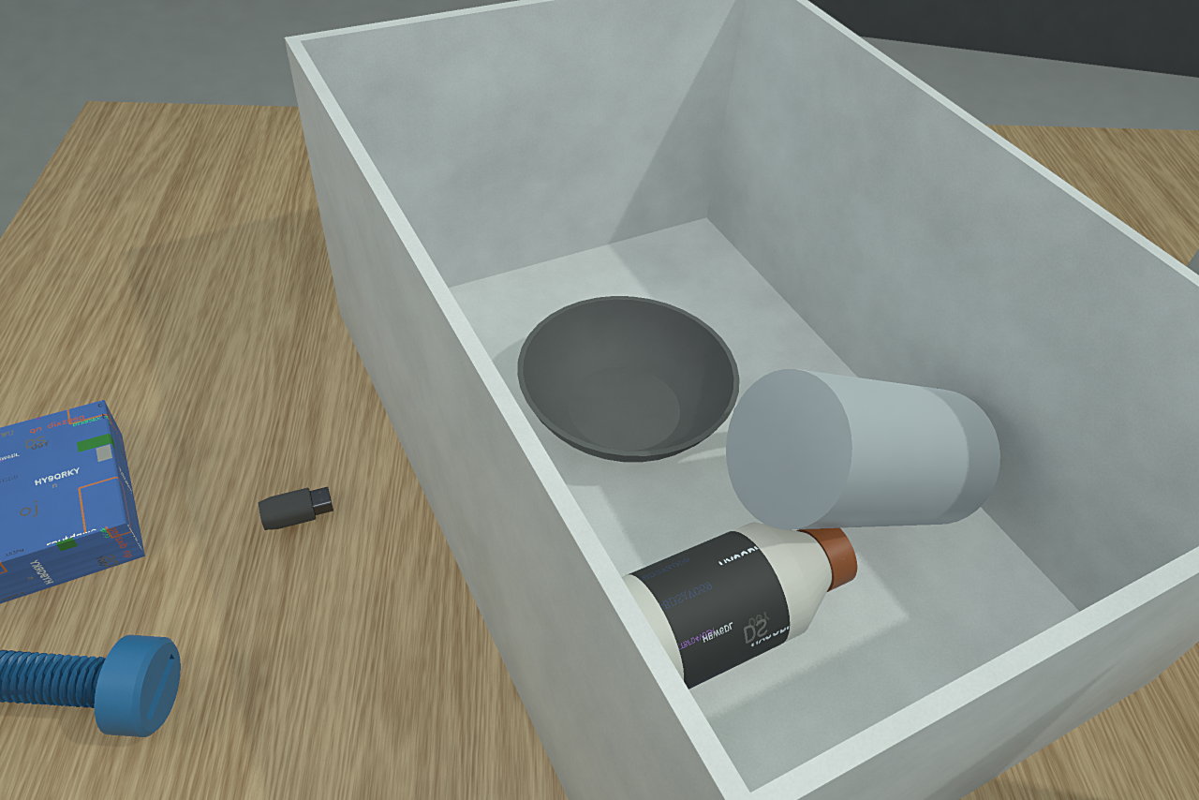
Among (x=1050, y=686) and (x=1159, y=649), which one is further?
(x=1159, y=649)

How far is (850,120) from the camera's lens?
0.463 m

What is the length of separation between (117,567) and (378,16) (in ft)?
8.062

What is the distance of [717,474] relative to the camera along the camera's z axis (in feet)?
1.531

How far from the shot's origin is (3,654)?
1.170 feet

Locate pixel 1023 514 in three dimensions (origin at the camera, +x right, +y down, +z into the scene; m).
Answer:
(0.207, 0.056, 0.438)

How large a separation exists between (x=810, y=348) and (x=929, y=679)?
20.9 centimetres

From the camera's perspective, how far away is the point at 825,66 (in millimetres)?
466

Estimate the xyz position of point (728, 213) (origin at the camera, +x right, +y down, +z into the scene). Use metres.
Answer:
(0.085, -0.123, 0.592)

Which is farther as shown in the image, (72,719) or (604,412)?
(604,412)

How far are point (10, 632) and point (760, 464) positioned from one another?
0.330 meters

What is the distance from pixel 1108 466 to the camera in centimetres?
38.5

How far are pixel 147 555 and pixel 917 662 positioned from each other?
356mm

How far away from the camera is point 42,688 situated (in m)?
0.347

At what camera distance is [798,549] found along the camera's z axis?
1.246 feet

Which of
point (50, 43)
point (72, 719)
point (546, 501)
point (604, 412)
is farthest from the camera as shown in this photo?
point (50, 43)

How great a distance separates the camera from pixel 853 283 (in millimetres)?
499

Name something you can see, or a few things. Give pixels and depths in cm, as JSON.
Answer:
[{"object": "bottle", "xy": [739, 594], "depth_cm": 36.2}, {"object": "bowl", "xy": [628, 377], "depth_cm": 50.4}]
